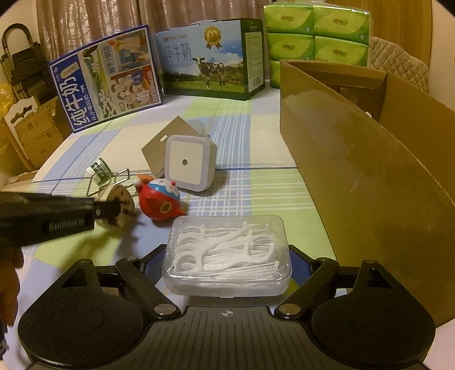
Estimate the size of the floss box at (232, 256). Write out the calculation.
True size ≈ 7.2 cm
Edge pixels: (164, 257), (289, 256)
Size in the image = √((289 - 164)² + (257 - 256)²) = 125 px
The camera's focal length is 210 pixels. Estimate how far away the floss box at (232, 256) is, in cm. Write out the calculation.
Depth = focal length · true size / size in the image = 210 · 7.2 / 125 = 12.1 cm
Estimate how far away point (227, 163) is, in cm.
29.6
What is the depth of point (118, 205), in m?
0.198
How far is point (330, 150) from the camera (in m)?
0.163
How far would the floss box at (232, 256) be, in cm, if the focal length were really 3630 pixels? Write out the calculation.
Depth = focal length · true size / size in the image = 3630 · 7.2 / 125 = 209.1 cm
